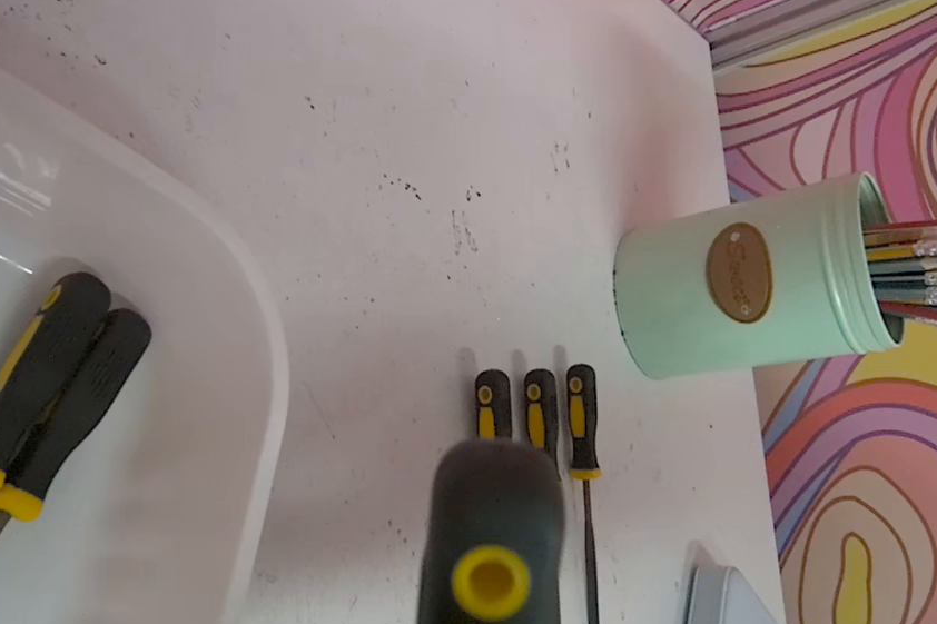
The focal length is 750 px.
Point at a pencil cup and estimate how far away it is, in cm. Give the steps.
Position in the image: (743, 288)
Endpoints: (614, 298), (864, 263)
Apparent size = √((864 − 614)² + (298 − 263)²) = 252 px
True size ≈ 15.3 cm
Distance from the camera = focal length × true size ÷ apparent size = 750 × 15.3 ÷ 252 = 45.5 cm
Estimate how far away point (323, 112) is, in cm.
33.4
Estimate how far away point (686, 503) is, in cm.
54.7
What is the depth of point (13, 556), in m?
0.209
